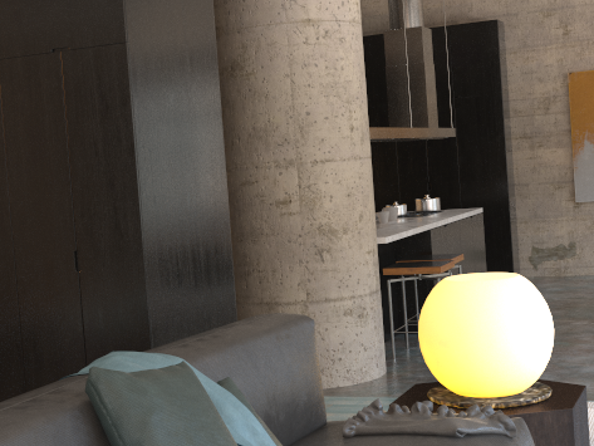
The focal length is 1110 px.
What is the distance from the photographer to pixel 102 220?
5.25 metres

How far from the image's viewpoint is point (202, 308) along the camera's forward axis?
5739 millimetres

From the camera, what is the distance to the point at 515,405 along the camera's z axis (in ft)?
12.3

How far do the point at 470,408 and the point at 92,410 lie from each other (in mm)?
1331

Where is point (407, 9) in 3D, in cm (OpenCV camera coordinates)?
(107, -208, 1093)

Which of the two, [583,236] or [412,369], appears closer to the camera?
[412,369]

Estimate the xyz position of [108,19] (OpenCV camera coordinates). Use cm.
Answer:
(-88, -95, 516)

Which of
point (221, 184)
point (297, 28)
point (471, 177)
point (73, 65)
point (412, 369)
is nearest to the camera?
point (73, 65)

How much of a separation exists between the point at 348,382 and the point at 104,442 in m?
5.71

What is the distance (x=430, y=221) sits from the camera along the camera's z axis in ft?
32.5

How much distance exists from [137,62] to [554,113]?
28.9ft

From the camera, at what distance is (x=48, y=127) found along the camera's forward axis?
5323mm

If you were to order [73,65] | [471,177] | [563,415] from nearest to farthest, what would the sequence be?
1. [563,415]
2. [73,65]
3. [471,177]

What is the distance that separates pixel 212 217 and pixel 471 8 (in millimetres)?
8311

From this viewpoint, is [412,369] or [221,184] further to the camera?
[412,369]

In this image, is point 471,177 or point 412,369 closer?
point 412,369

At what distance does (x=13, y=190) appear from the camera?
5422mm

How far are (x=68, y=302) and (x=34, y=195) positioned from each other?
548 mm

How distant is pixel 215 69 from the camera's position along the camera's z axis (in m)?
6.03

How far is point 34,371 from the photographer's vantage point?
5.46m

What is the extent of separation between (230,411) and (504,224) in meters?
11.0

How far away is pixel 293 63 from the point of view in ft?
24.7

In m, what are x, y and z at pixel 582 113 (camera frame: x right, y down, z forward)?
(3.26, -1.26, 13.02)
